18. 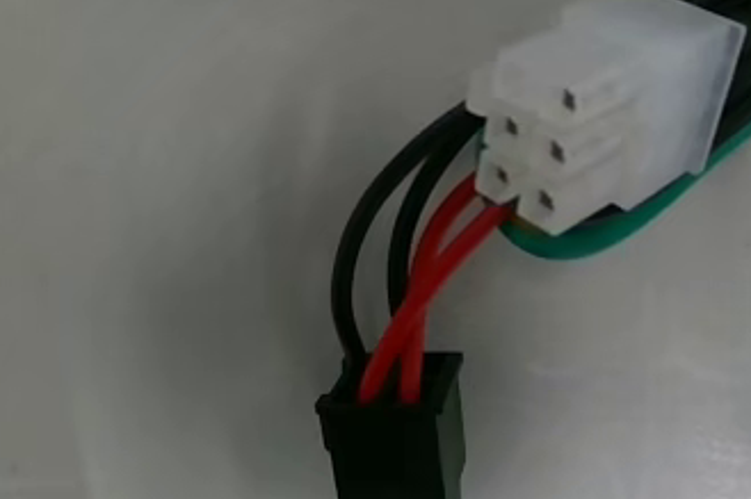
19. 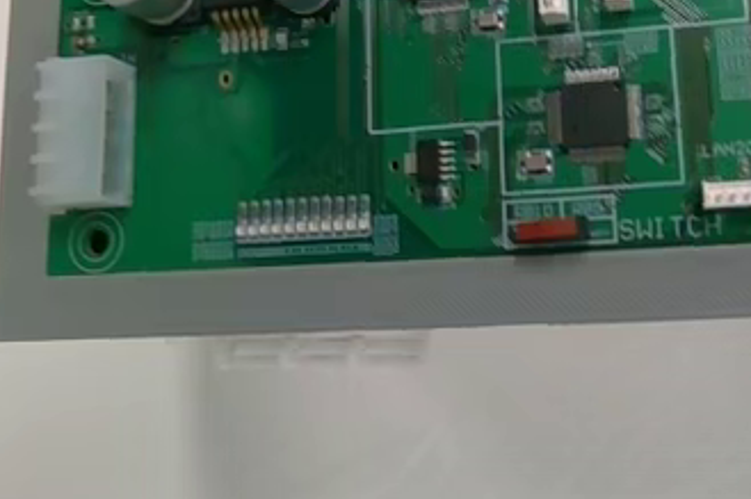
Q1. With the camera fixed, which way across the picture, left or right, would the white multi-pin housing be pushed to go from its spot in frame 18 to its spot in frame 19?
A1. left

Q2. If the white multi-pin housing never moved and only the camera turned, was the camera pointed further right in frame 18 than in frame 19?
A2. no

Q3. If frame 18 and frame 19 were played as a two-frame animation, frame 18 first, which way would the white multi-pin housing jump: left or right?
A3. left

